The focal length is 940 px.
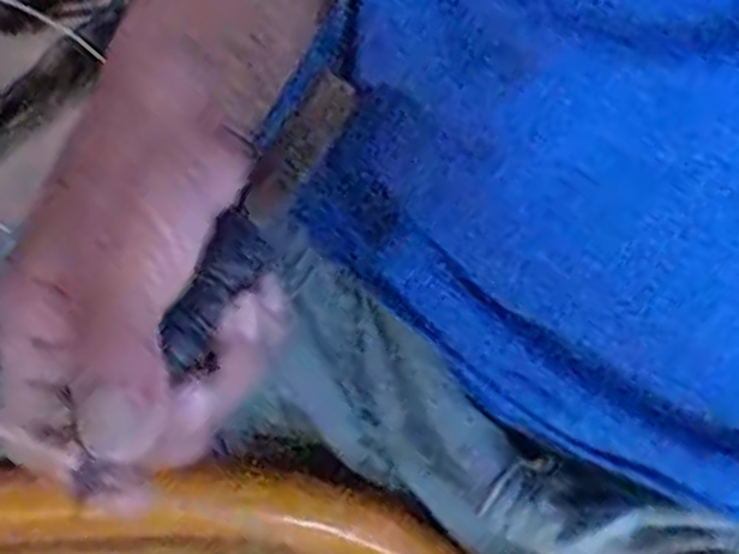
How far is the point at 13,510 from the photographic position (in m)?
0.309

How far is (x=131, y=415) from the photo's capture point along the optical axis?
0.778 ft

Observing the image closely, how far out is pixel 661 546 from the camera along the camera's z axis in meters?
0.296

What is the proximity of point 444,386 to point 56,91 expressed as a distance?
33.3 cm

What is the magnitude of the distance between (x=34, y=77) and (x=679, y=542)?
0.427m

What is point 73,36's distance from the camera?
0.556m

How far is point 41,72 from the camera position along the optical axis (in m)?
0.545

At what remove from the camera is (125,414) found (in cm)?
23.8

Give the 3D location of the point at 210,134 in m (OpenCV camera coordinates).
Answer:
(-0.047, -0.041, 0.278)

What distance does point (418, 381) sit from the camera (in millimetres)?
329

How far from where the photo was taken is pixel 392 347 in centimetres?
33.4

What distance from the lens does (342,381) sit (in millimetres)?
341

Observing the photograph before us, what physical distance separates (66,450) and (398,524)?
123 millimetres

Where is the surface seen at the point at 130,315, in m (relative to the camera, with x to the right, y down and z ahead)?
(-0.066, 0.010, 0.254)

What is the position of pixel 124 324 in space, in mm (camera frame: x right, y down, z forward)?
(-67, 13, 253)

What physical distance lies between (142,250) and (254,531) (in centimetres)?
11.2
